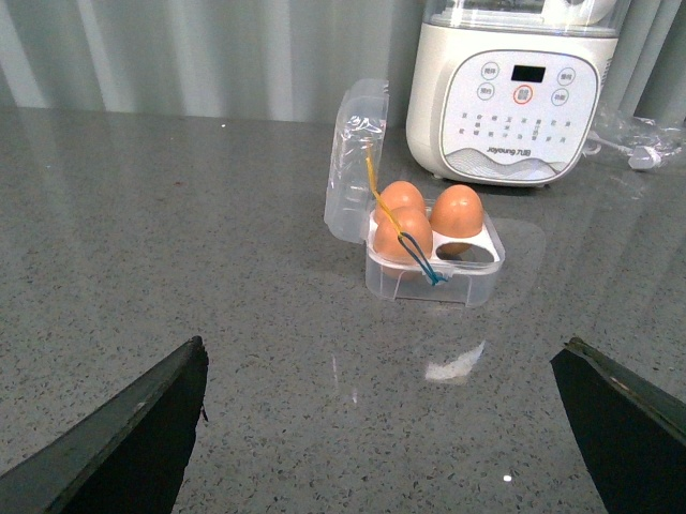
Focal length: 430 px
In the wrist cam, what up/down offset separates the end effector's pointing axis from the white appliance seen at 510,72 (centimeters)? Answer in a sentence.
For the arm to point straight at the white appliance seen at 510,72, its up/down shift in the gripper's own frame is 2.3 cm up.
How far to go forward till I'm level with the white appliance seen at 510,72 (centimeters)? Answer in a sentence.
The forward offset of the white appliance seen at 510,72 from the gripper's fingertips along the tool axis is 37.9 cm.
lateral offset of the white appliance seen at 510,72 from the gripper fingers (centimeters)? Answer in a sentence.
Seen from the wrist camera, the white appliance seen at 510,72 is offset from the fingertips by 15.7 cm right.
